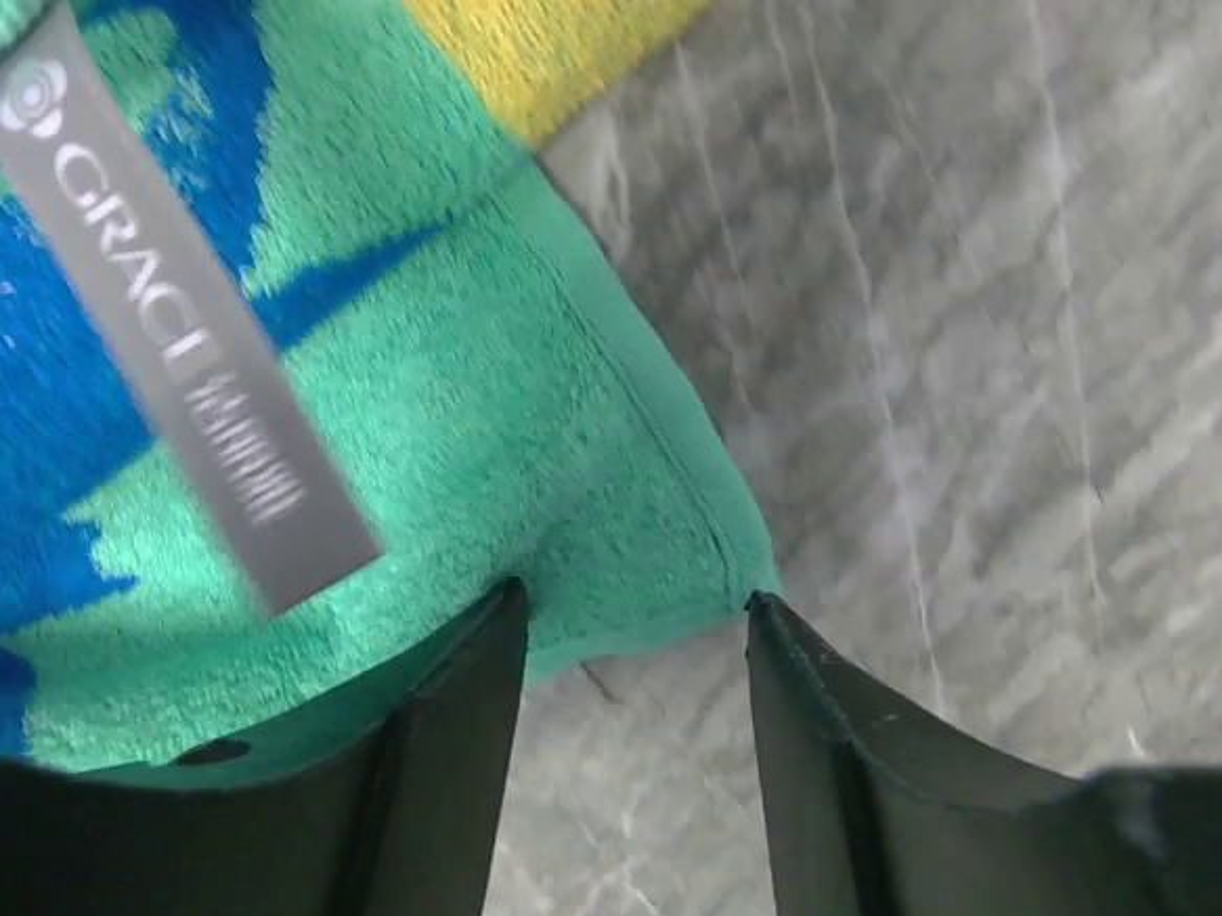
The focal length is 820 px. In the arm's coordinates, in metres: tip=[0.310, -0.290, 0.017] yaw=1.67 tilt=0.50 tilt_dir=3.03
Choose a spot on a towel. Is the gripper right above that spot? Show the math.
Towel: at (510, 424)
Where the gripper would land: (633, 595)
Error right in the image: about -0.020 m
Error up in the image: about 0.034 m
Image right, in the arm's axes = (cos(yaw), sin(yaw)) = (cos(1.67), sin(1.67)) = (-0.099, 0.995)
Image up, in the arm's axes = (-sin(yaw), cos(yaw)) = (-0.995, -0.099)
Move = error right * image right + error up * image up = -0.020 * (-0.099, 0.995) + 0.034 * (-0.995, -0.099) = (-0.032, -0.023) m
New position = tip + move = (0.310, -0.290) + (-0.032, -0.023) = (0.278, -0.313) m
Distance to move = sqrt((-0.032)^2 + (-0.023)^2) = 0.039 m
Lined up (within 0.02 m)? 0.039 >= 0.02, so no
